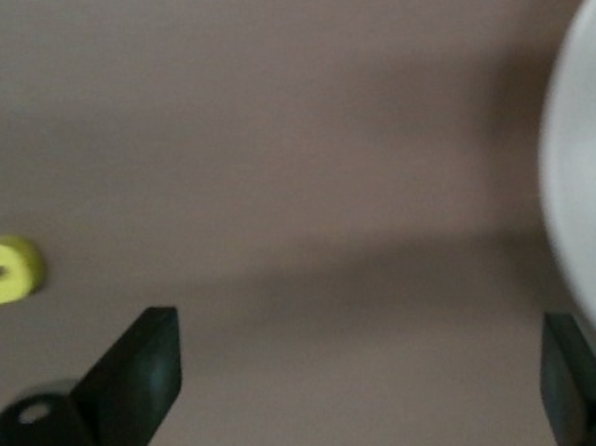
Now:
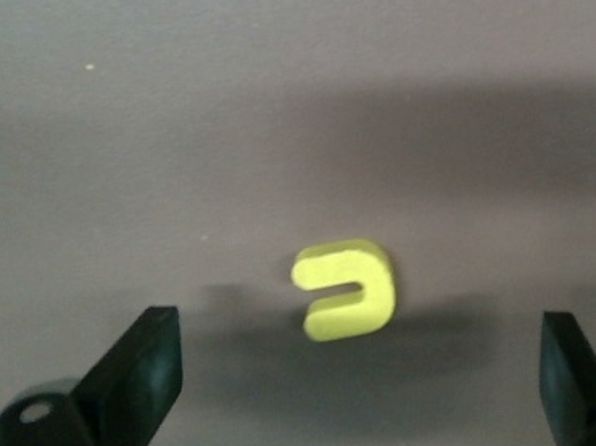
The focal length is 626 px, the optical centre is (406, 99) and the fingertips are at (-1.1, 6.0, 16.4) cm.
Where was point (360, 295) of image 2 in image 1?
[5, 275]
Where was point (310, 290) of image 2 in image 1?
out of view
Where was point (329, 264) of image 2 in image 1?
out of view
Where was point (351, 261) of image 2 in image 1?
out of view
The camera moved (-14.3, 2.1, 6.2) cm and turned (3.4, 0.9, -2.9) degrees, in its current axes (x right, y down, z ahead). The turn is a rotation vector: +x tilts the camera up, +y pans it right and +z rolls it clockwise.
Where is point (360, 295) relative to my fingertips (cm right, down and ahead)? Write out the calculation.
Same point in image 1: (5, 275)
Lens distortion: small
Corrected for the turn = (5, 275) rotated by (-3.4, -0.9, 2.9) degrees = (-26, 296)
Shift in x = -26 - 360 = -386 px
Pixels from centre = -26 - 406 = -432 px
Depth = (focal length * move right - pixels from centre * move ahead) / shift = (626 * (-14.3) - (-432) * 6.2) / (-386) = (-8951.8 - (-2678.4)) / (-386) = -6273.4 / (-386) = 16.3 cm
Right of the camera = (x - centre x) * depth / focal length = (360 - 406) * 16.3 / 626 = -1.2 cm
Down from the camera = (y - centre y) * depth / focal length = (295 - 99) * 16.3 / 626 = 5.1 cm
Offset = (right, down, depth) - fingertips = (-1.2, 5.1, 16.3) - (-1.1, 6.0, 16.4) = (-0.1, -0.9, -0.1) cm
If I closed now, would that point be between the fingertips? yes
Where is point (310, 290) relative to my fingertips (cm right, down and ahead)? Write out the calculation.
Same point in image 1: out of view, so can't triangulate
Depth by eye ≈ 16.7 cm
Right of the camera = (x - centre x) * depth / focal length = (310 - 406) * 16.7 / 626 = -2.6 cm
Down from the camera = (y - centre y) * depth / focal length = (290 - 99) * 16.7 / 626 = 5.1 cm
Offset = (right, down, depth) - fingertips = (-2.6, 5.1, 16.7) - (-1.1, 6.0, 16.4) = (-1.5, -0.9, 0.3) cm
If I closed now, would that point be between the fingertips? yes
